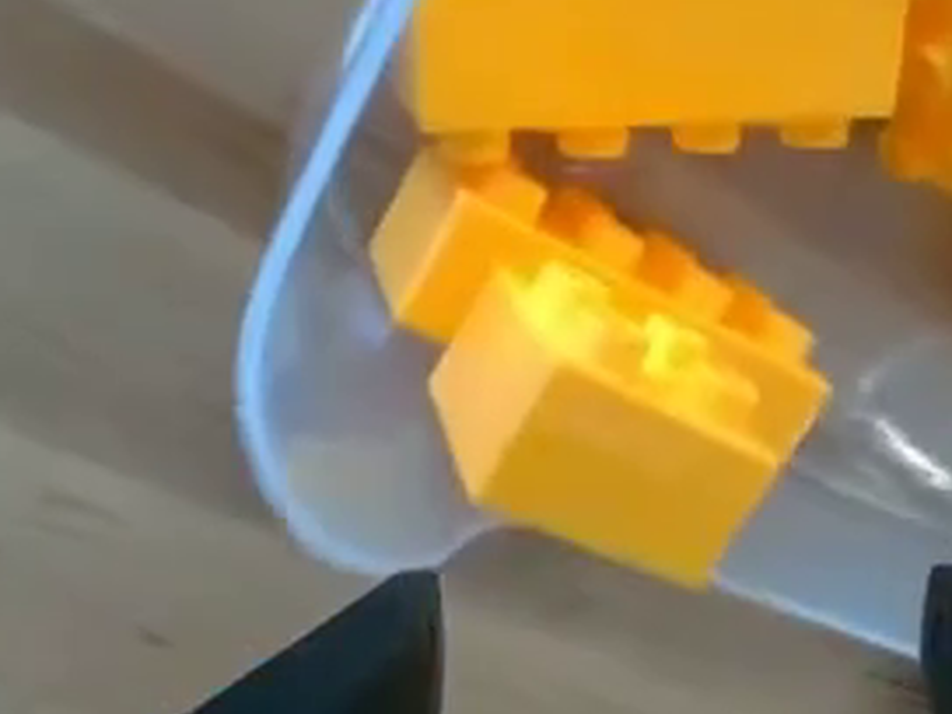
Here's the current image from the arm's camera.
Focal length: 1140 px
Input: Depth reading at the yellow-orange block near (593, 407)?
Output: 13.5 centimeters
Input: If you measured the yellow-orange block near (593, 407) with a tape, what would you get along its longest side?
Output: 4.5 centimeters
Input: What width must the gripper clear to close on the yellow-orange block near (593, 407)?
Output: 3.1 centimeters
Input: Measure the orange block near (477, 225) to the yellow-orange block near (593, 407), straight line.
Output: 2.9 centimeters
